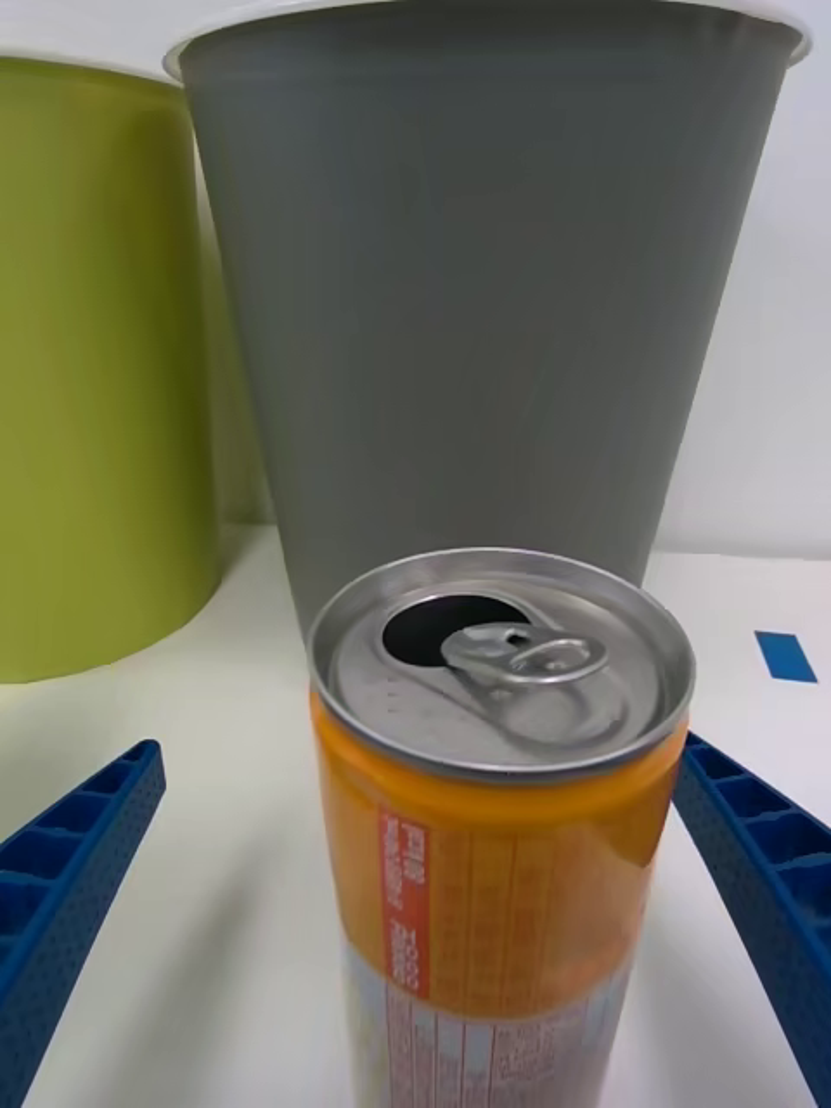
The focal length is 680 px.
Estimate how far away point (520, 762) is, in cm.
7.4
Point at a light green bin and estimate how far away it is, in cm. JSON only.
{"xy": [96, 347], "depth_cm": 25.3}
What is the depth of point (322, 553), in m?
0.25
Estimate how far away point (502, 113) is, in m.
0.16
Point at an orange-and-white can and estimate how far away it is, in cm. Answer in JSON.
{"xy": [499, 830], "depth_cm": 7.4}
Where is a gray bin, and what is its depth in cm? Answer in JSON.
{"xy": [483, 296], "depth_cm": 18.4}
